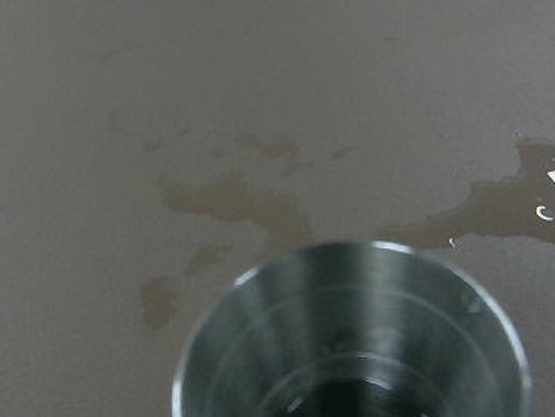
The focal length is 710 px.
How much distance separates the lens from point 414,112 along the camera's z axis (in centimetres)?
31.6

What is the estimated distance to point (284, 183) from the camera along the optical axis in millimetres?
294

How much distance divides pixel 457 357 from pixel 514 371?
0.043ft

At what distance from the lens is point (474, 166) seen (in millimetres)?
288

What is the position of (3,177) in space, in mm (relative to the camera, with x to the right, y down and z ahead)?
(-118, -14, 314)

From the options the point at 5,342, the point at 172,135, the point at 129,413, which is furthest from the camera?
the point at 172,135

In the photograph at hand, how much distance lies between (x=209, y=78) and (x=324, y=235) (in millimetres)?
120

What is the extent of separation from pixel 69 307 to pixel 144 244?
3.6 cm

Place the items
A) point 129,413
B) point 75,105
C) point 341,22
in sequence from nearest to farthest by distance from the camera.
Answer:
point 129,413, point 75,105, point 341,22

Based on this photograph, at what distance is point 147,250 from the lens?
27.5 centimetres

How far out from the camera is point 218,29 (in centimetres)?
38.2

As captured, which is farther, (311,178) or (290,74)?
(290,74)

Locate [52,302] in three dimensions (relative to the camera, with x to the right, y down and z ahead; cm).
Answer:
(-8.0, 3.3, 26.3)

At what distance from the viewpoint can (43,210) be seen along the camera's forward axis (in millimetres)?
297

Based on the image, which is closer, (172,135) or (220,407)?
(220,407)

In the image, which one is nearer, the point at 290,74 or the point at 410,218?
the point at 410,218

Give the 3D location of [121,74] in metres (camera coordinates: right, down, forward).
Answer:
(-0.079, -0.068, 0.362)

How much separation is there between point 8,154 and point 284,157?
12.5 centimetres

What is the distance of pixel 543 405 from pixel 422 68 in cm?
17.8

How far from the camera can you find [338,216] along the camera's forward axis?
0.28m

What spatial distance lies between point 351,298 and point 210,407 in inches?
1.05

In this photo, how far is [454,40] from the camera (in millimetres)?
353

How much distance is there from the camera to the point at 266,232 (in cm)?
27.6
